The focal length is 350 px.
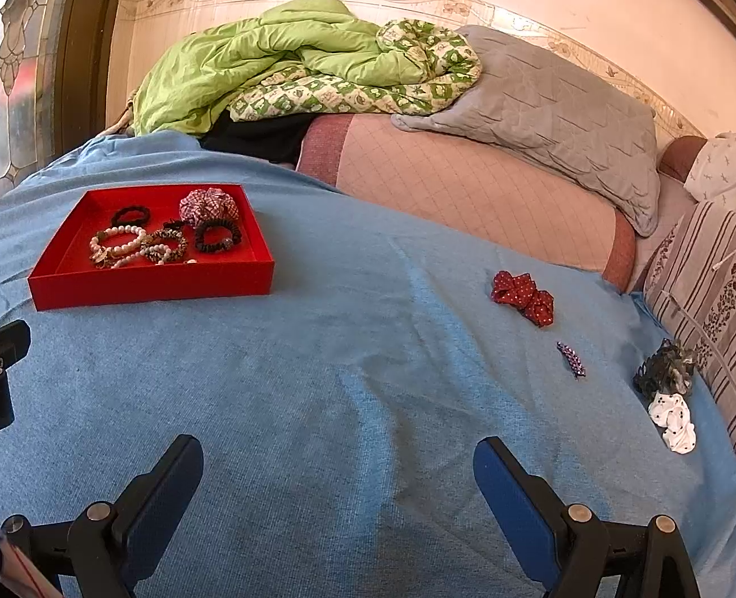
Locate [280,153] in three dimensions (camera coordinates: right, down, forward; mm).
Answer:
(-191, -337, 729)

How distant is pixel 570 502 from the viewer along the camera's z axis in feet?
0.629

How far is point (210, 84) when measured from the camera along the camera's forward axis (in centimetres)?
61.3

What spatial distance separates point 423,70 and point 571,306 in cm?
51.9

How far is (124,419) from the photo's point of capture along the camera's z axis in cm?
16.7

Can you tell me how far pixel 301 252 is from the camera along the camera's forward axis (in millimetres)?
406

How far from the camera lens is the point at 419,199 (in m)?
0.678

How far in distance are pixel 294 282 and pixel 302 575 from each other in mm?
272

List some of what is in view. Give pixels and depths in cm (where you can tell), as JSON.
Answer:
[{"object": "pink bolster", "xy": [470, 199], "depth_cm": 66.4}, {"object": "white dotted scrunchie", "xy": [674, 421]}, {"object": "small purple clip", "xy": [571, 359], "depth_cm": 35.1}, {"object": "dark scrunchie", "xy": [665, 373]}, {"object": "grey pillow", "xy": [543, 120], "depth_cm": 60.8}, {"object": "red tray", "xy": [153, 293], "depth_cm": 26.3}]

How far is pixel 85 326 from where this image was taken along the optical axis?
216mm

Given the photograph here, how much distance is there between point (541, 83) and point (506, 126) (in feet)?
0.598

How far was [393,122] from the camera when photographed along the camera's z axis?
2.149ft

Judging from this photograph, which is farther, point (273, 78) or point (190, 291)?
point (273, 78)

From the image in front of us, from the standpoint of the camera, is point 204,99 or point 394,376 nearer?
point 394,376

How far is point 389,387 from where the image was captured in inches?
10.06

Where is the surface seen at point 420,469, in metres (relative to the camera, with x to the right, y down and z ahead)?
(0.035, 0.106, 0.199)

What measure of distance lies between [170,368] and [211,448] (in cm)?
7.4

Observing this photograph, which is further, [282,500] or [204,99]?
[204,99]
